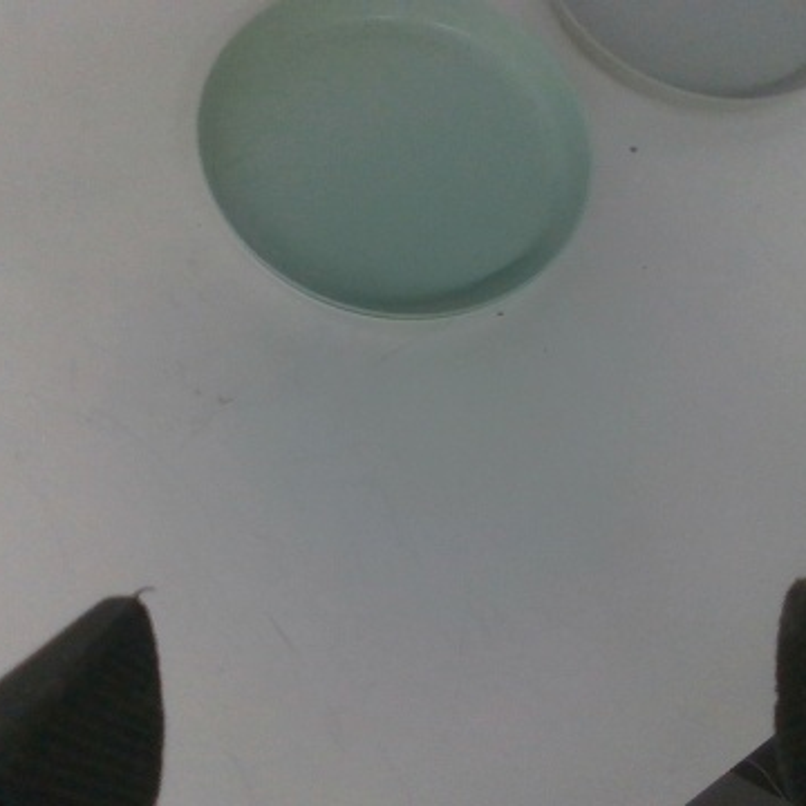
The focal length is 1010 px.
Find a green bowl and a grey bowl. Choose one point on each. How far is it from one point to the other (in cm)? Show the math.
Green bowl: at (390, 151), depth ≈ 48.6 cm
Grey bowl: at (715, 34), depth ≈ 54.5 cm
Difference across the image ≈ 18.7 cm
Depth difference = 54.5 − 48.6 = 5.9 cm
Straight-line distance = √(difference across the image² + depth difference²) = √(18.7² + 5.9²) = 19.6 cm
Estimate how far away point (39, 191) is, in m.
0.452
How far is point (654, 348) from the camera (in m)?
0.469
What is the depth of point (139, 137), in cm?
47.0
